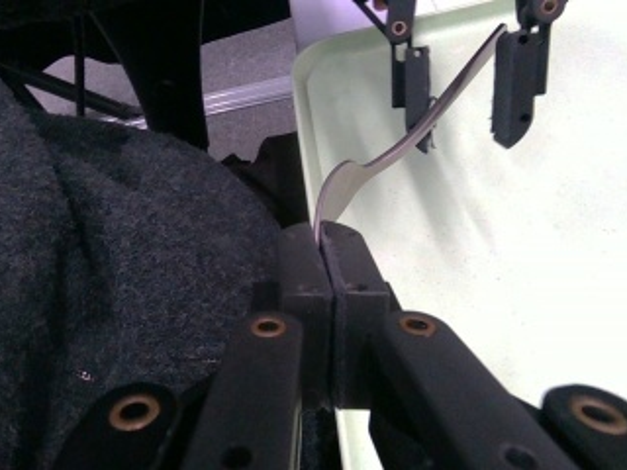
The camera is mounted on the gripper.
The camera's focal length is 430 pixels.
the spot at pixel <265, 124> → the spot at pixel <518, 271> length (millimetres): 1163
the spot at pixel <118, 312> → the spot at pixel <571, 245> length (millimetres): 210
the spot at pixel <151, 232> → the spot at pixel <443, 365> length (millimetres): 169
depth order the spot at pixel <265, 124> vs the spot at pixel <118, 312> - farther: spot at pixel <265, 124>
